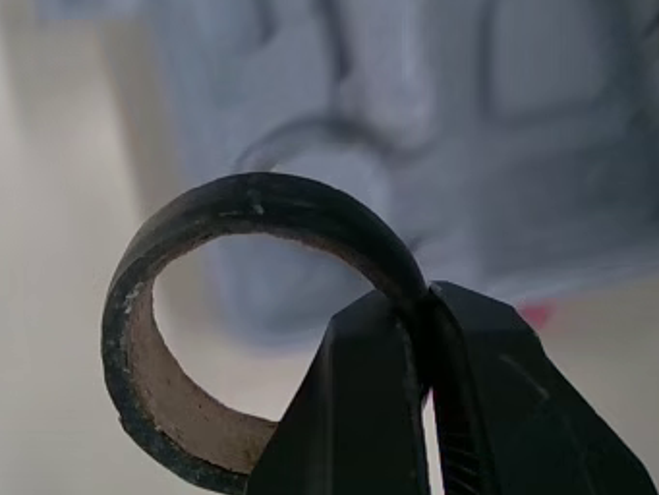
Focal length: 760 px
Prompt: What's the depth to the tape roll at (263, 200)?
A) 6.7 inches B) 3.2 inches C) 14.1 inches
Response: B) 3.2 inches

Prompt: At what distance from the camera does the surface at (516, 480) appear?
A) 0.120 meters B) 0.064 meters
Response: B) 0.064 meters

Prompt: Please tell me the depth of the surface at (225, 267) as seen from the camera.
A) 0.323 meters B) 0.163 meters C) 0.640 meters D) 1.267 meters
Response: B) 0.163 meters

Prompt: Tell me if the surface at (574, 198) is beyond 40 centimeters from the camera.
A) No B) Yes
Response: A) No

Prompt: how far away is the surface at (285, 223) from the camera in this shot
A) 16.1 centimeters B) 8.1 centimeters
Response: B) 8.1 centimeters

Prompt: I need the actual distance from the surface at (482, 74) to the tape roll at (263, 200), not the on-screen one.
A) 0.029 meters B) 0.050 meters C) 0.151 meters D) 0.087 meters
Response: D) 0.087 meters

